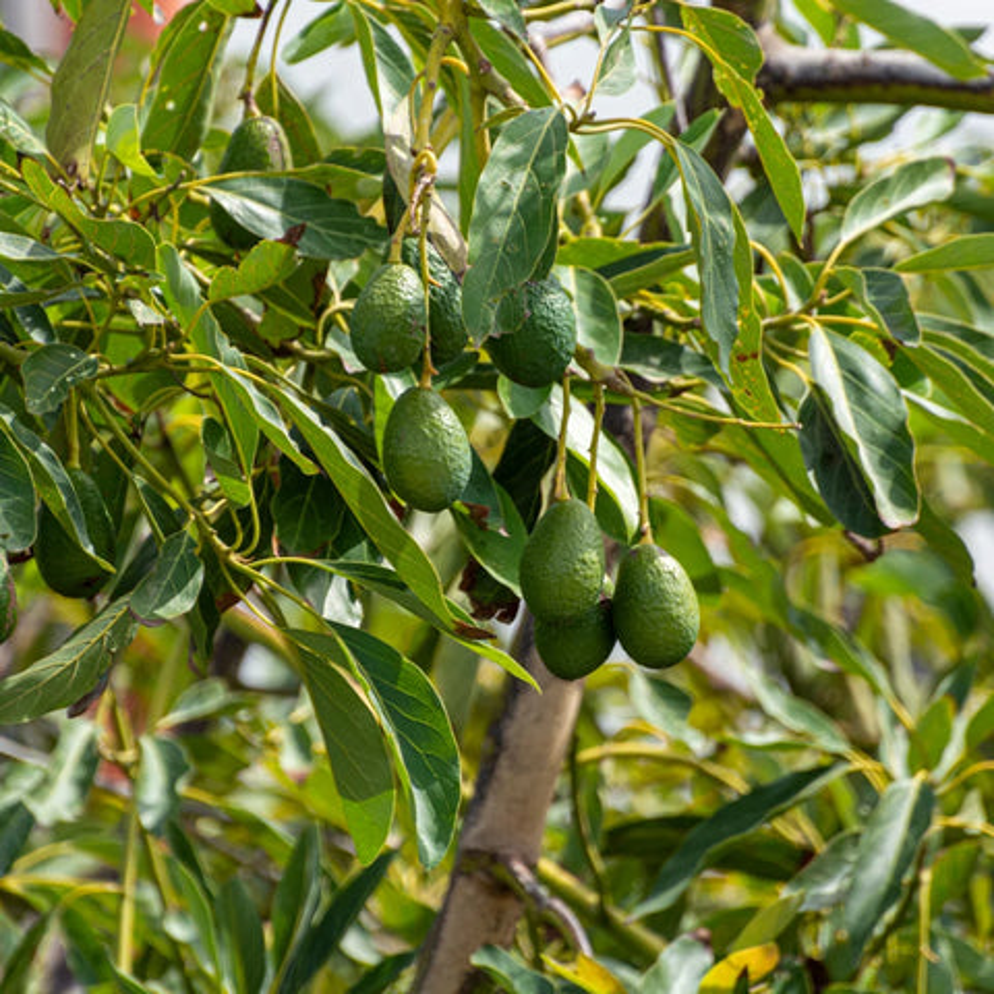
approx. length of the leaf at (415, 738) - 0.15 m.
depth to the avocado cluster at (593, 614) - 1.45 m.
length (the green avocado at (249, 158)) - 0.10 m.
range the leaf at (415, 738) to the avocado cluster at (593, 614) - 0.16 m.
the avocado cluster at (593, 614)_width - 0.13 m.
